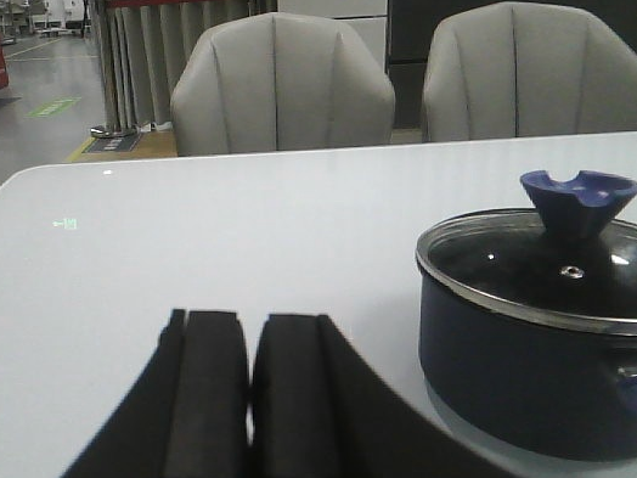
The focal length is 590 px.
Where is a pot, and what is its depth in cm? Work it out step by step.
Position in the image: (533, 338)
Endpoints: (531, 173), (531, 449)
Size in the image = 449 - 173 = 276 px
True size: about 15.5 cm
Distance from the camera = focal length * true size / size in the image = 590 * 15.5 / 276 = 33.1 cm
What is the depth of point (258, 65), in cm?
133.5
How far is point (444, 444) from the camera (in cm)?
7.6
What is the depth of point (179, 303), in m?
0.511
